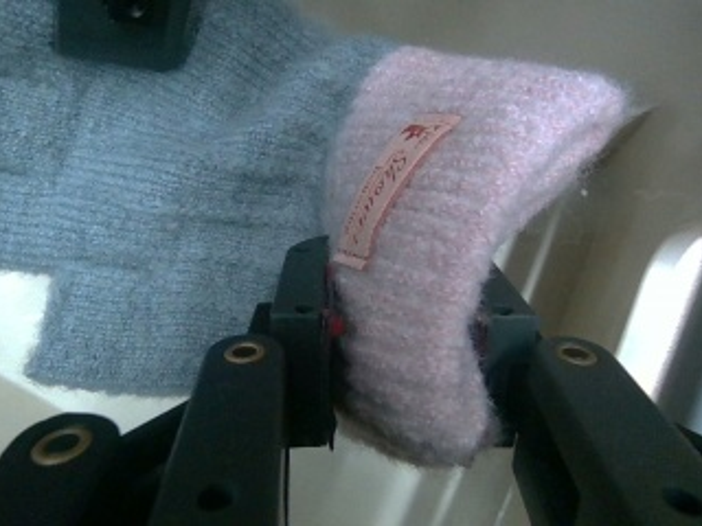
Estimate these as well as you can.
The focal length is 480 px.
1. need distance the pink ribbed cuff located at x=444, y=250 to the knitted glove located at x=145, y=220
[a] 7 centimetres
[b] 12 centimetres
[a]
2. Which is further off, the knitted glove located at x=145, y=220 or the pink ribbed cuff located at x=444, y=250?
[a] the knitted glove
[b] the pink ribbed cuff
[a]
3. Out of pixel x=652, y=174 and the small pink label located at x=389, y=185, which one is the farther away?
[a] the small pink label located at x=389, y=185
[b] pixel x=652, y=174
[b]
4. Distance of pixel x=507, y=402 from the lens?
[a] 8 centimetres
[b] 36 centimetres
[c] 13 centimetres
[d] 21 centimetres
[a]
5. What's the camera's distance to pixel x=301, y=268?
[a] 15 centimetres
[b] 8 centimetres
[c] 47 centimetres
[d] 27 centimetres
[b]
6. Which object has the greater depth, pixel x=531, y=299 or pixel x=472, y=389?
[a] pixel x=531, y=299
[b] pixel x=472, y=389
[a]
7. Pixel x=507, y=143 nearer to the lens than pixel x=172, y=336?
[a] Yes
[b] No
[a]
